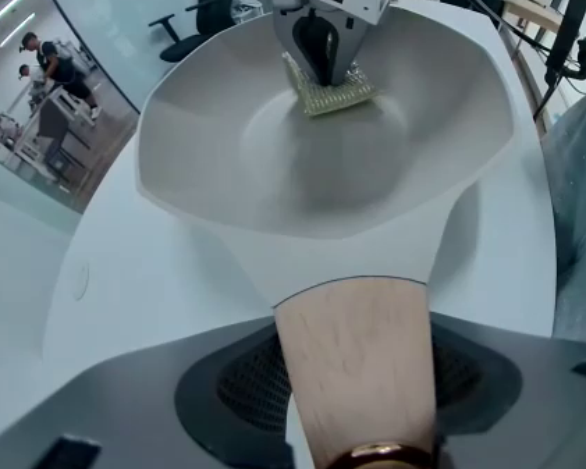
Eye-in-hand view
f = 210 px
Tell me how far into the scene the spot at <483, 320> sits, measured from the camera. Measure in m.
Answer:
about 0.123 metres
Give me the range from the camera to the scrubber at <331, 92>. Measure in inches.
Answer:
about 8.4 inches
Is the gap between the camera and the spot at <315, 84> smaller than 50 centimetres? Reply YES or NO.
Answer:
YES
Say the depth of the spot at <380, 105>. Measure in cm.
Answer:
about 20.2 centimetres
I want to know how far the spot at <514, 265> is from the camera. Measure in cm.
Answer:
about 12.3 centimetres
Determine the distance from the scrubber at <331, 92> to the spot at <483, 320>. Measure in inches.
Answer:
about 11.2 inches
